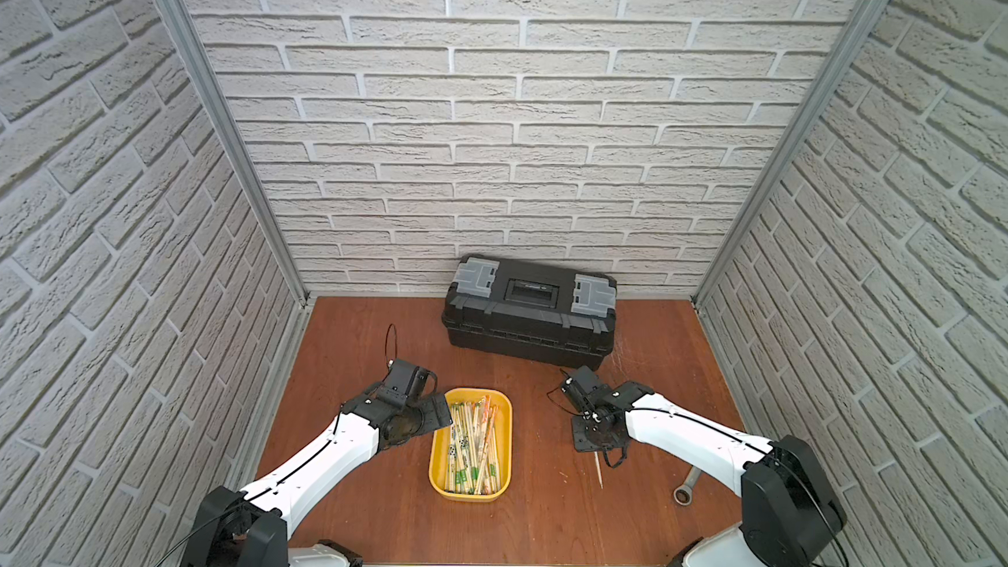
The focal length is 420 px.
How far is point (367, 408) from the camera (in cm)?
60.9
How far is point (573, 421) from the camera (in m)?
0.814
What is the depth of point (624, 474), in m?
0.901
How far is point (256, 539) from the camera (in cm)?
40.8
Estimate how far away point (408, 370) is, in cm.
67.1
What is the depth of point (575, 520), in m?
0.844
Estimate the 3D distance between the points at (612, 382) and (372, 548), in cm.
66.4
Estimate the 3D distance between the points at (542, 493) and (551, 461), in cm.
7.5
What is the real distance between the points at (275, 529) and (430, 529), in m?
0.472
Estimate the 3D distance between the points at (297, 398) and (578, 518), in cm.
70.2
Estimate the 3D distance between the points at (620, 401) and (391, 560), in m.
0.528
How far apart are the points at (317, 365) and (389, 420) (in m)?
0.552
